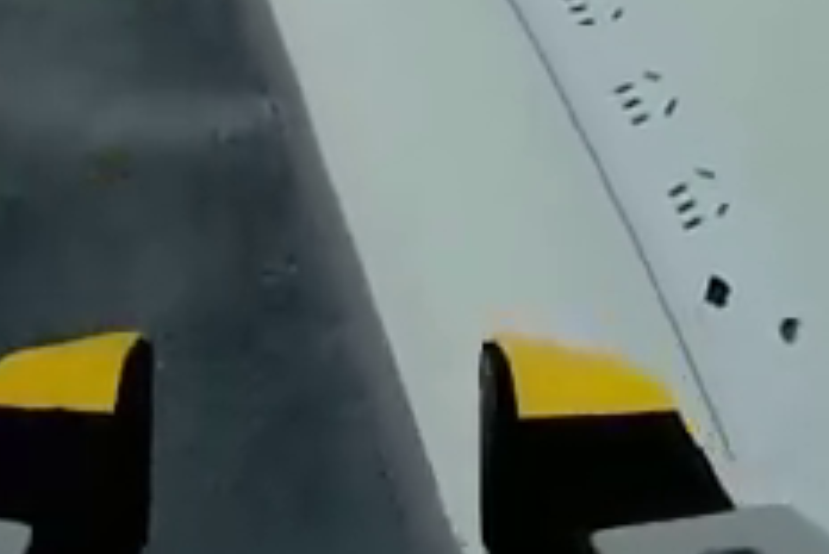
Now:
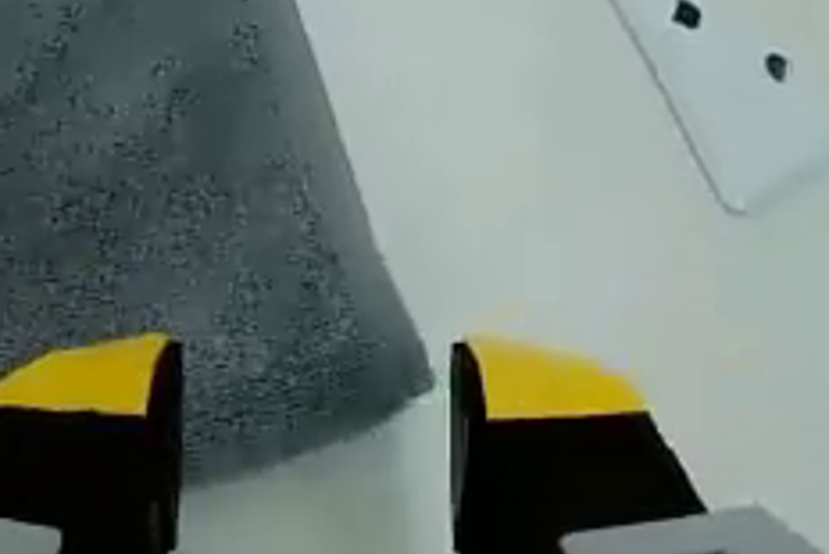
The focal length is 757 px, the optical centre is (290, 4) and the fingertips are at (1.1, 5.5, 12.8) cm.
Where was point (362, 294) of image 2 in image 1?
out of view
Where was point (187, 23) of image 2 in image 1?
[272, 356]
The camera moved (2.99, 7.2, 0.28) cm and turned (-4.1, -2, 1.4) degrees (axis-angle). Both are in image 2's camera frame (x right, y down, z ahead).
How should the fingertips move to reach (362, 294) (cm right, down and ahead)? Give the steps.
Same point in image 1: out of view, so can't triangulate
Depth ~ 16.1 cm
Right of the camera ~ 1.6 cm
Down from the camera ~ 6.5 cm
Offset = (right, down, depth) - fingertips = (1.6, 6.5, 16.1) - (1.1, 5.5, 12.8) = (0.5, 1.0, 3.3) cm
If I closed now, would that point be between the fingertips? no
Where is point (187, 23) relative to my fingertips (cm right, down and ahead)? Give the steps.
Same point in image 1: (272, 356)
Lens distortion: too large to triangulate
Depth ~ 19.7 cm
Right of the camera = (x - centre x) * depth / focal length = (187 - 290) * 19.7 / 757 = -2.7 cm
Down from the camera = (y - centre y) * depth / focal length = (23 - 4) * 19.7 / 757 = 0.5 cm
Offset = (right, down, depth) - fingertips = (-2.7, 0.5, 19.7) - (1.1, 5.5, 12.8) = (-3.8, -5.0, 6.9) cm
If I closed now, would that point be between the fingertips? no
